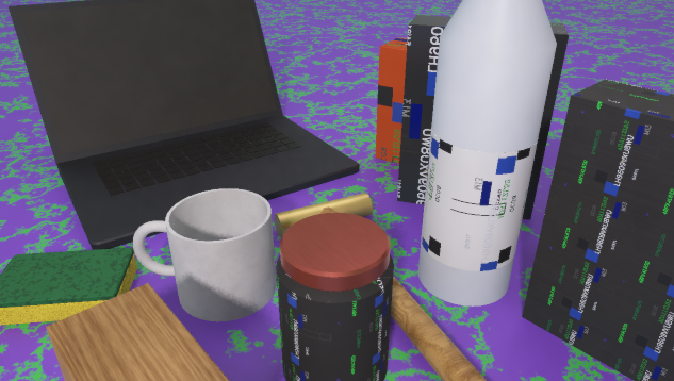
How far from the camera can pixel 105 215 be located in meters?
0.592

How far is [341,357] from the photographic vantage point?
35.2 centimetres

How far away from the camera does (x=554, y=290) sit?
16.89 inches

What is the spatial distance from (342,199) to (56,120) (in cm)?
41.2

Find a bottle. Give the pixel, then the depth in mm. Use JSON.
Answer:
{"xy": [486, 126], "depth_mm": 393}

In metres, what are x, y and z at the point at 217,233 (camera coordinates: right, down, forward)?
(-0.117, 0.042, 0.518)

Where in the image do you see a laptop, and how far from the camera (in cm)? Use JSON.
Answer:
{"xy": [163, 105], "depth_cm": 77.6}

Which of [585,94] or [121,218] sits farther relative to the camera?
[121,218]

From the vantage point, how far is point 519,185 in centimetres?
42.5

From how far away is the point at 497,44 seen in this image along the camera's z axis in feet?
1.200

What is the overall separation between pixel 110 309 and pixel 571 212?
332mm

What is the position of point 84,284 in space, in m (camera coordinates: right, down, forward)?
(-0.222, 0.083, 0.465)

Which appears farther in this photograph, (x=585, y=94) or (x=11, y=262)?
(x=11, y=262)

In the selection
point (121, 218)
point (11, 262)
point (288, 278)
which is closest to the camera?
point (288, 278)

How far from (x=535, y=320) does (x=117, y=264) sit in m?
0.381

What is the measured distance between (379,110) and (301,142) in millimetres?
131

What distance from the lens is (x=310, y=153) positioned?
73.7 cm

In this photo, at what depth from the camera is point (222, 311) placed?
1.495 ft

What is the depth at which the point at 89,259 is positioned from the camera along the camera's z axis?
1.634ft

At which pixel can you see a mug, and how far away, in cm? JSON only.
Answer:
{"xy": [217, 265], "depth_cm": 43.2}

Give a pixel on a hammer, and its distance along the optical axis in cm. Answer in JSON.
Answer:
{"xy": [425, 333], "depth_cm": 41.5}
